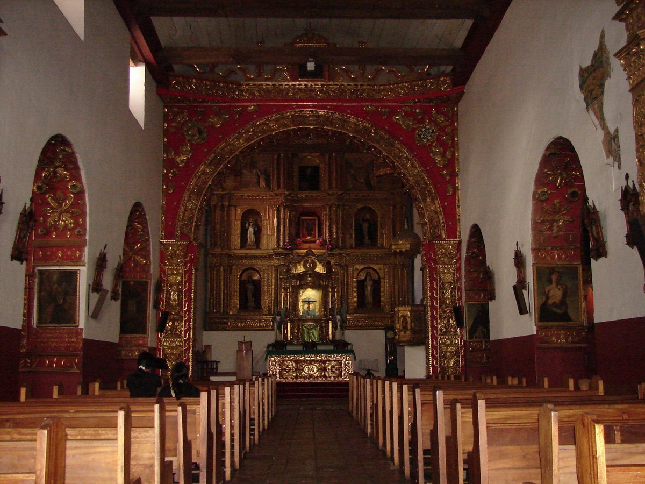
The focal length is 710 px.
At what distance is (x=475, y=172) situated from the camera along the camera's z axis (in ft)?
49.3

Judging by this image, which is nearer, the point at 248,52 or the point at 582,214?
the point at 582,214

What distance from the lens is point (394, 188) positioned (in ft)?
76.7

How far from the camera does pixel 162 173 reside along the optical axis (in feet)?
52.9

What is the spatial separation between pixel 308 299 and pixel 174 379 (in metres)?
15.4

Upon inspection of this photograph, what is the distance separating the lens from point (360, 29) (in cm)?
1706

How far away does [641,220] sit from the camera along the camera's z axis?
7.11 m

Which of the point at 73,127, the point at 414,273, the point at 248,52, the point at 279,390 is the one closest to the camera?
the point at 73,127

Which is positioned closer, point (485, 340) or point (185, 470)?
point (185, 470)

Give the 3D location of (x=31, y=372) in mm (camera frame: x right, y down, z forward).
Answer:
(-4373, 1962, 10695)

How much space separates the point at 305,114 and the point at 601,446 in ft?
47.7

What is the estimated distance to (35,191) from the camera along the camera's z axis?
10.6m

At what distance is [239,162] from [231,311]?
6.96m

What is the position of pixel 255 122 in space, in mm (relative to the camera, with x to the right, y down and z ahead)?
(-1550, -2757, 16453)

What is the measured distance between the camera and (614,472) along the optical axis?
97.7 inches

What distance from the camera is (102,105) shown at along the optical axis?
38.1 ft

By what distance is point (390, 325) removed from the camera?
2256 cm

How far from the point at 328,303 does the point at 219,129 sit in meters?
8.19

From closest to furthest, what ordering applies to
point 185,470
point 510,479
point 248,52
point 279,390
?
1. point 510,479
2. point 185,470
3. point 248,52
4. point 279,390

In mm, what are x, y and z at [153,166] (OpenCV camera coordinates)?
(-3665, -1637, 15406)

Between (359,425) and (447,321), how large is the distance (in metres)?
4.31

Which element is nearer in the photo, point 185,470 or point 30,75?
point 185,470

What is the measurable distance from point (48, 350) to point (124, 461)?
7804 mm
